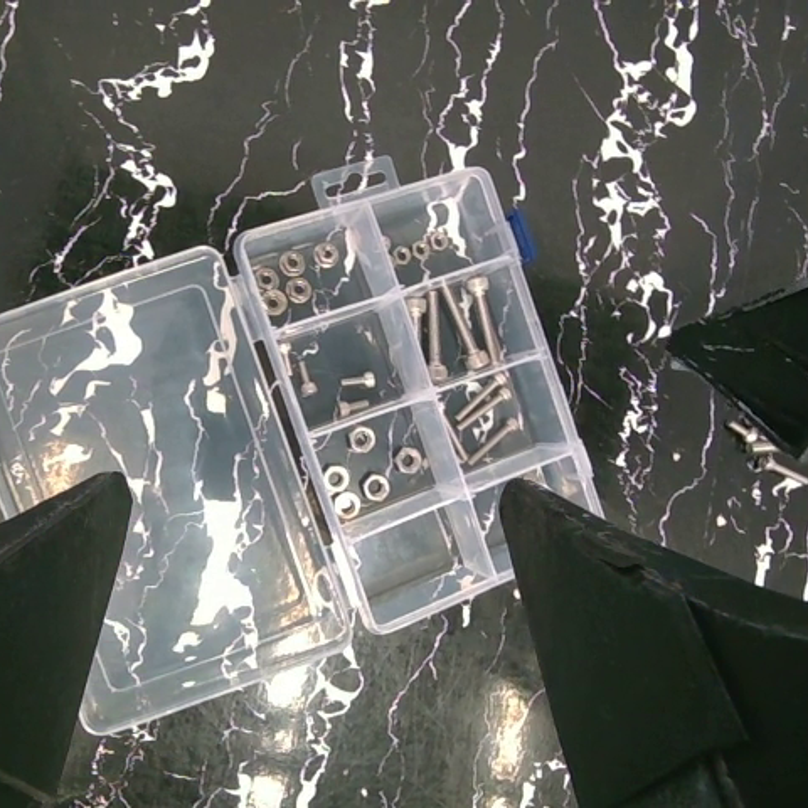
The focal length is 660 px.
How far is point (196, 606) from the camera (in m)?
0.33
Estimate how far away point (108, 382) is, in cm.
32.3
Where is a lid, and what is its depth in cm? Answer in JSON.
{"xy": [128, 374], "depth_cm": 32.5}
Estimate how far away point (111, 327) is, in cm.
32.4
